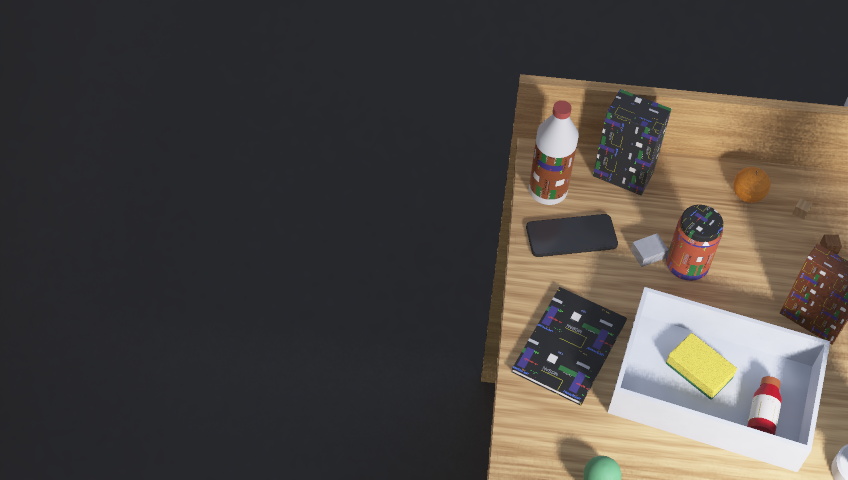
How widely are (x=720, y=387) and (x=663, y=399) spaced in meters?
0.091

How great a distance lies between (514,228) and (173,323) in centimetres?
125.9

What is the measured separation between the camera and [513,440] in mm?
1899

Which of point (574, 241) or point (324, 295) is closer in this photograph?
point (574, 241)

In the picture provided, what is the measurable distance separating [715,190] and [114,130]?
1888mm

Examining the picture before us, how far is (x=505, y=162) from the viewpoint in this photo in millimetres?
3417

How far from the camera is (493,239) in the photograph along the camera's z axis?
326.4 cm

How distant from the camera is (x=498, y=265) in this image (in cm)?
259.9

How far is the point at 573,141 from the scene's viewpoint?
2046 millimetres

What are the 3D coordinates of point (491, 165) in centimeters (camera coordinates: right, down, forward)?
(18.8, -20.7, 341.0)

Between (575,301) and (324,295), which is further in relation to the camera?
(324,295)

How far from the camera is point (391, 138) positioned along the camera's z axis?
11.344 feet

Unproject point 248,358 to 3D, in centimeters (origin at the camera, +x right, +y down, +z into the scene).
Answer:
(-43.5, 29.4, 303.6)

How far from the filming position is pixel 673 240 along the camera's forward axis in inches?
80.33

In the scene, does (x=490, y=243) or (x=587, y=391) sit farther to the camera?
(x=490, y=243)

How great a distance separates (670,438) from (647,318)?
21.8cm

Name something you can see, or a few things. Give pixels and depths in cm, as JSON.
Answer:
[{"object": "block", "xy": [831, 243], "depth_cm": 210.1}, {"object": "bottle", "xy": [766, 406], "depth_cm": 189.3}]

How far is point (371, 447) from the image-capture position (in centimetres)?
290.4
